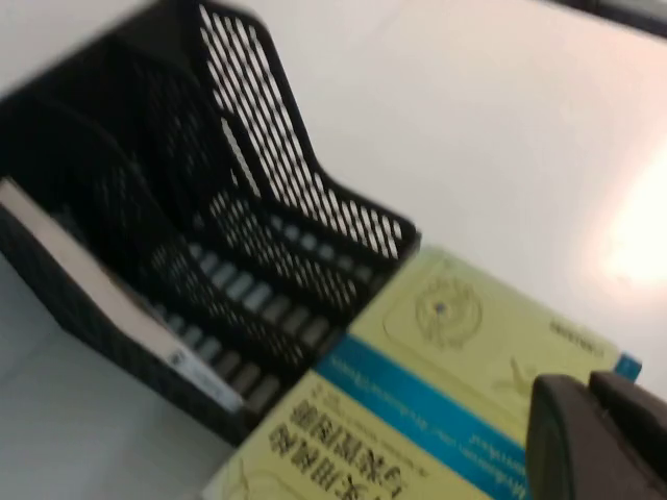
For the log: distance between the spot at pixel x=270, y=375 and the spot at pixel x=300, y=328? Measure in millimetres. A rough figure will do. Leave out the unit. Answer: 63
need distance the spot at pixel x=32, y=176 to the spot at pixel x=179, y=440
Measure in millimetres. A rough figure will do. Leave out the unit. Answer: 268
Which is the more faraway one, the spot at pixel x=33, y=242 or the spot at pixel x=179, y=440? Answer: spot at pixel x=179, y=440
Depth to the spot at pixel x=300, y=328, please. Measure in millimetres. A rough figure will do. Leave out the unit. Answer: 632
